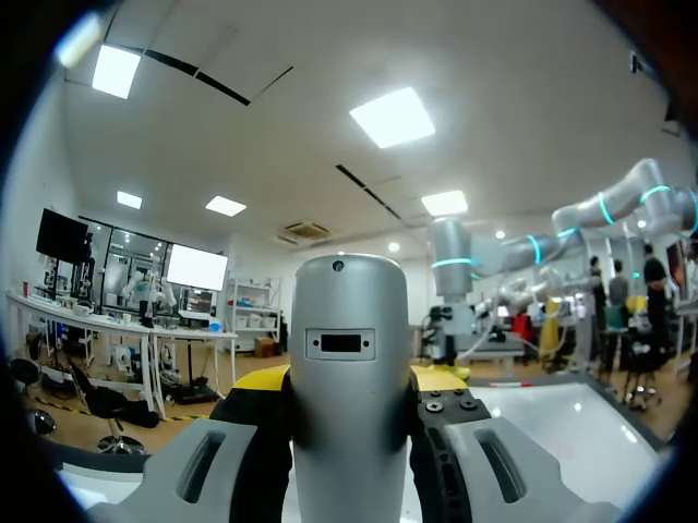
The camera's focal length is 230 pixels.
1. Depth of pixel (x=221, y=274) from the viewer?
Around 204.7 cm.
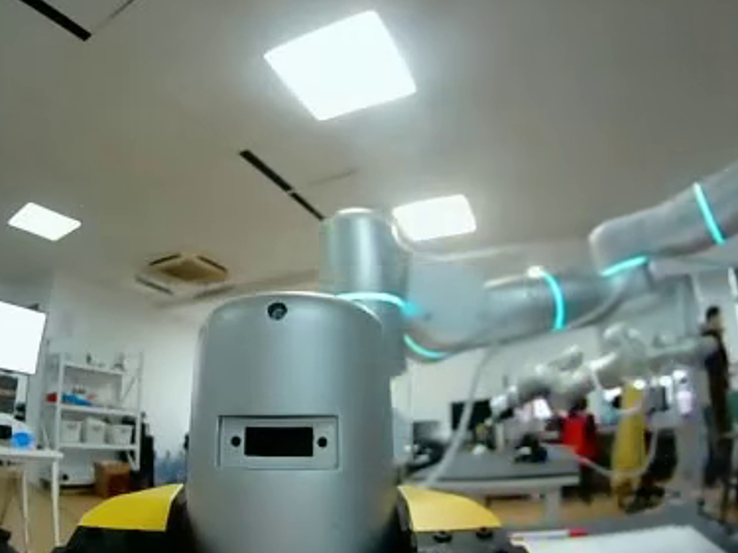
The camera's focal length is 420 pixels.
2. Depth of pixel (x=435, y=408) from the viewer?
Around 461.6 cm.
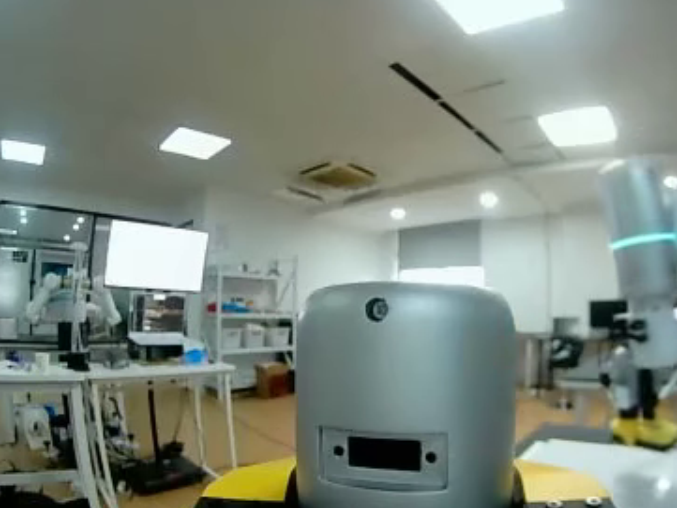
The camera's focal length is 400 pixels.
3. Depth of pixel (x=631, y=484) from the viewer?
Around 38.4 cm.
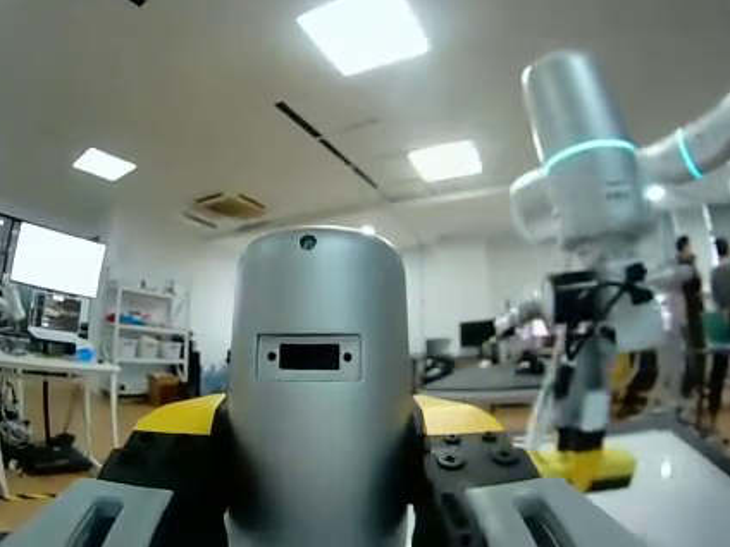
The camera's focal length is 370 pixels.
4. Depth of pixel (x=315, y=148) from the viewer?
Around 315.2 cm.
